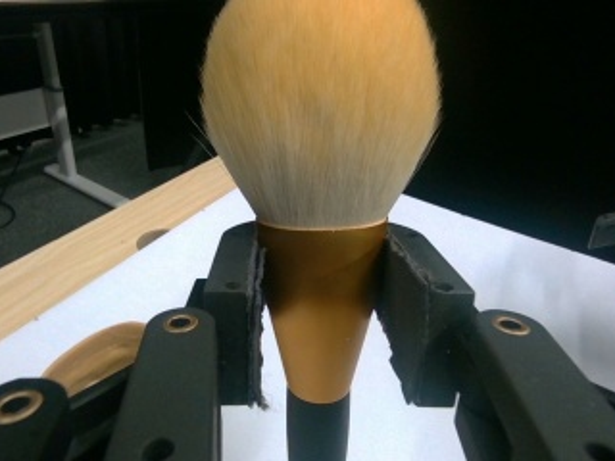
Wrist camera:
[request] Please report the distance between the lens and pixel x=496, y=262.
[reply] 18.0 inches
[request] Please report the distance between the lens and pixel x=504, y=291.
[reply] 16.5 inches
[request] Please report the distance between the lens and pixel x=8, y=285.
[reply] 13.8 inches
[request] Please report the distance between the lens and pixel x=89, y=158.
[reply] 75.6 inches
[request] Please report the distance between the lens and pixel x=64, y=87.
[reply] 76.3 inches
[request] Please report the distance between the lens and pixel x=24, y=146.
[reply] 74.7 inches
